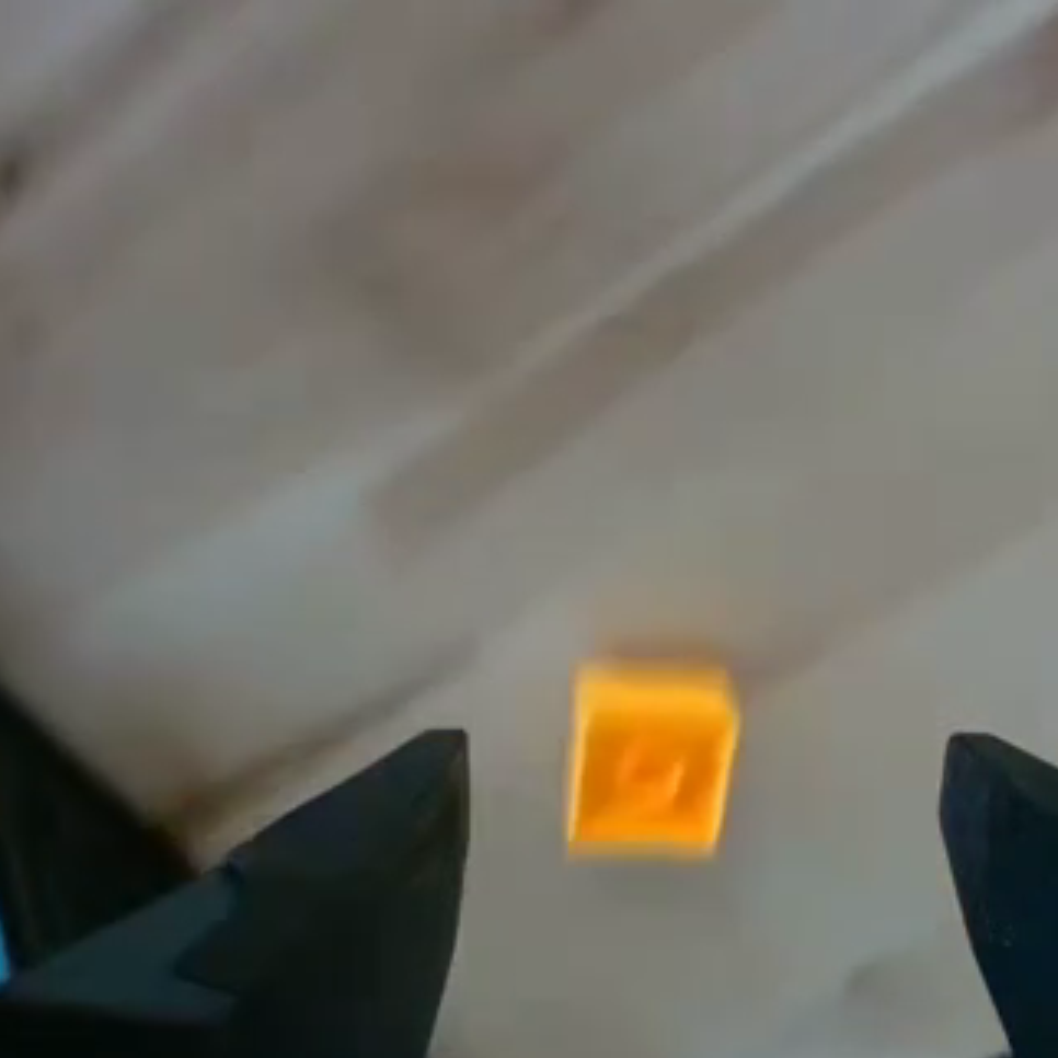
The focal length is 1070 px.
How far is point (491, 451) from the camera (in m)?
0.213
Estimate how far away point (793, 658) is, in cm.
24.1
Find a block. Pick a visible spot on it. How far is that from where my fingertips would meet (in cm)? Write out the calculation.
Where the fingertips would meet: pixel (726, 788), depth: about 11.0 cm
Block: pixel (648, 763), depth: about 22.1 cm
Ahead = object depth - fingertip depth = 22.1 - 11.0 = 11.1 cm
Right of the fingertips: about -0.6 cm
Down from the fingertips: about 1.5 cm
Straight-line distance = sqrt(ahead^2 + right^2 + down^2) = sqrt(11.1^2 + (-0.6)^2 + 1.5^2) = 11.2 cm
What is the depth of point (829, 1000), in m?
0.285
